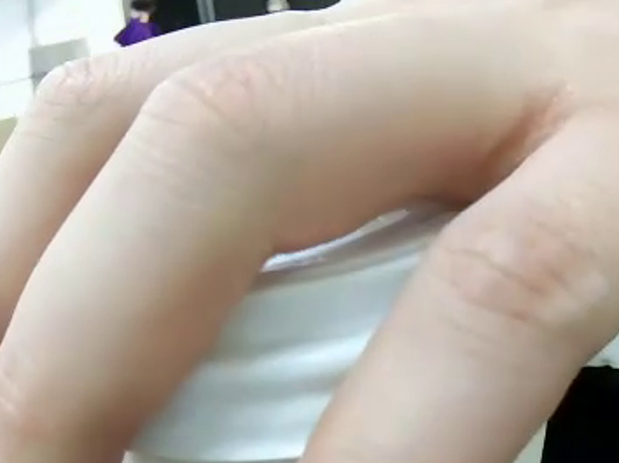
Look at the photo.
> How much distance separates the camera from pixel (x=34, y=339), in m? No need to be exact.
Roughly 0.07 meters.
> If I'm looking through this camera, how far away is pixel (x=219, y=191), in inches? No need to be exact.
About 3 inches.
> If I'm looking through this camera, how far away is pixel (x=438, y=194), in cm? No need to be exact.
8 centimeters from the camera.
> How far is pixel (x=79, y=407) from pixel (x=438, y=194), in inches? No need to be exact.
Straight line: 2 inches.
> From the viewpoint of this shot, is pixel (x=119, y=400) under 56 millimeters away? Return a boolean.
False
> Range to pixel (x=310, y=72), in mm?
About 73 millimeters.
